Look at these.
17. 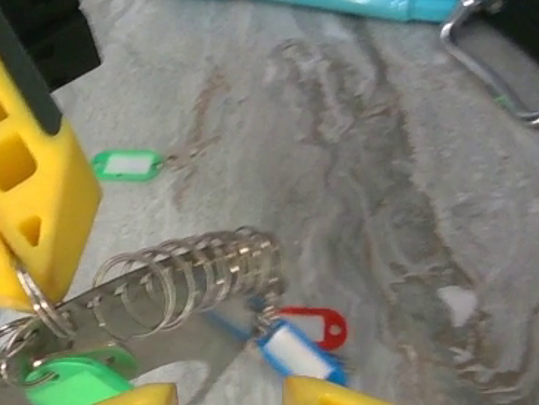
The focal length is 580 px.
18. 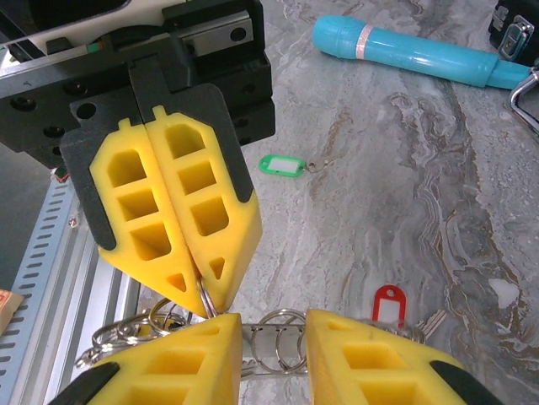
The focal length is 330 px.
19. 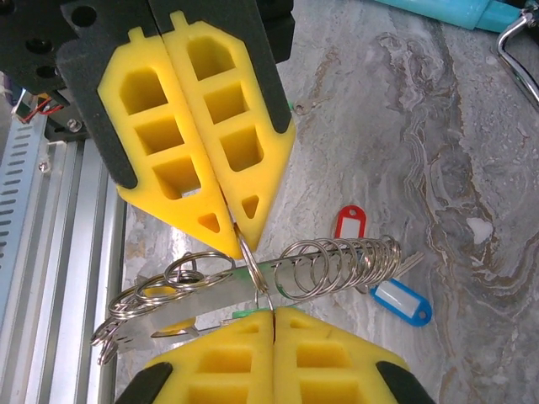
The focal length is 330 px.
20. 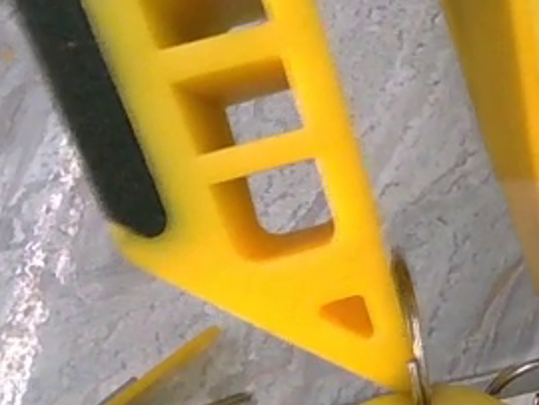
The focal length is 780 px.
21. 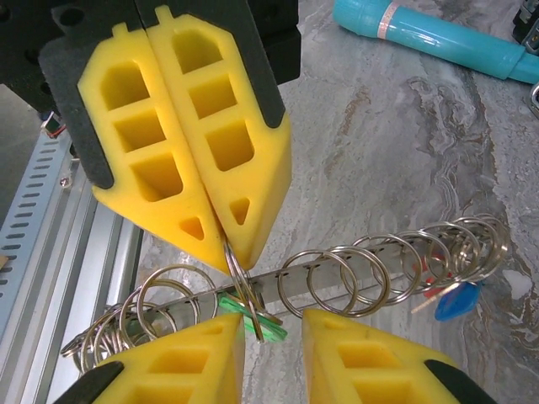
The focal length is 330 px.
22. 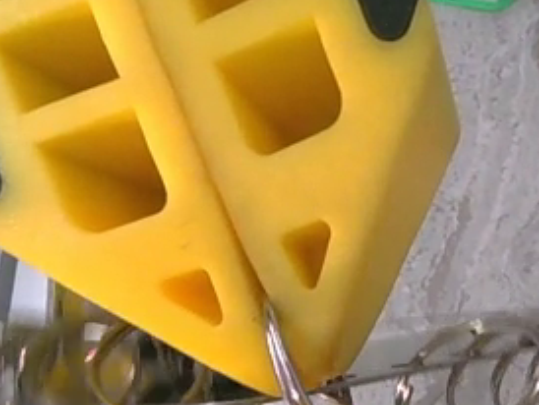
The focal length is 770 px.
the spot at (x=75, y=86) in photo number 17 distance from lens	41.9 centimeters.
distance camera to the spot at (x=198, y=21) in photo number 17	44.7 centimeters.
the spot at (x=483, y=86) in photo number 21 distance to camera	33.6 centimeters.
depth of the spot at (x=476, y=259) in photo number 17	31.2 centimeters.
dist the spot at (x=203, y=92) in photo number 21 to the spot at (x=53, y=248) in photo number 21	28.2 centimeters.
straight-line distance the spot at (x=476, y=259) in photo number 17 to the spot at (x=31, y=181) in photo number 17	25.0 centimeters.
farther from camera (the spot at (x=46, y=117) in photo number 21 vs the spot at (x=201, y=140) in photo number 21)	The spot at (x=46, y=117) in photo number 21.
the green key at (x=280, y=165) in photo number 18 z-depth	33.7 centimeters.
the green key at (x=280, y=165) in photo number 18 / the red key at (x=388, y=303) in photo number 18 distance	16.5 centimeters.
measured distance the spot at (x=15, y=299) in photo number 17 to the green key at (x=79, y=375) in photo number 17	2.7 centimeters.
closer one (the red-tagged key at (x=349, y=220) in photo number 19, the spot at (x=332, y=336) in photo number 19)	The spot at (x=332, y=336) in photo number 19.
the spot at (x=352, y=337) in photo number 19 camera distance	7.3 centimeters.
